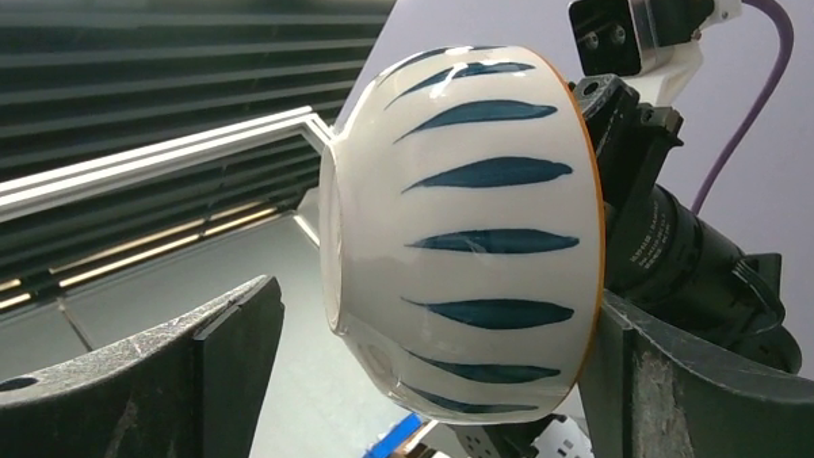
Report fingertip-to-bowl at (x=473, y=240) range. I need it in cm. -> 4.3 centimetres.
